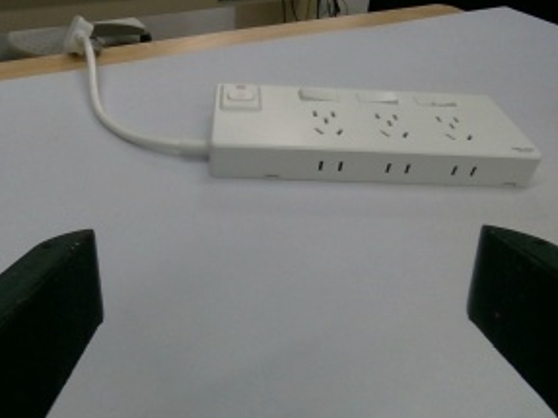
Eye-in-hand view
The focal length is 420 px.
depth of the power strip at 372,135 27.6 cm
